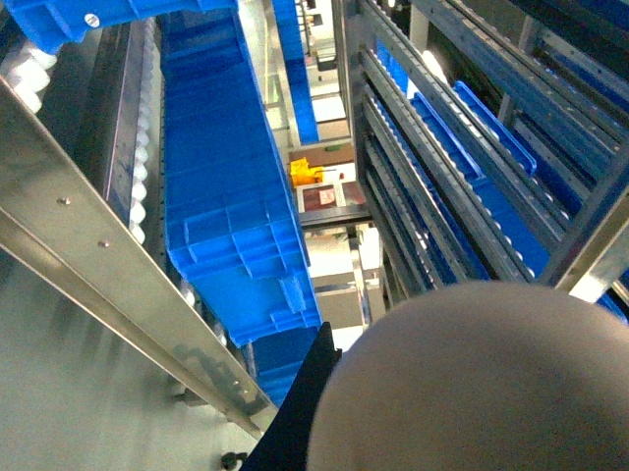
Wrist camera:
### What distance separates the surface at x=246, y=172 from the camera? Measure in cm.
Roughly 52.0 centimetres.

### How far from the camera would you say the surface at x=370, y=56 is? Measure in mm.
1178 millimetres, roughly.

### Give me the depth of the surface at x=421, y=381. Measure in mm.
Approximately 75 millimetres.

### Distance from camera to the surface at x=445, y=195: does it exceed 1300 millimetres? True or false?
false

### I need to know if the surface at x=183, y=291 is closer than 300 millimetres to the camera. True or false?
false

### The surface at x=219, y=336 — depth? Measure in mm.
I'd estimate 601 millimetres.

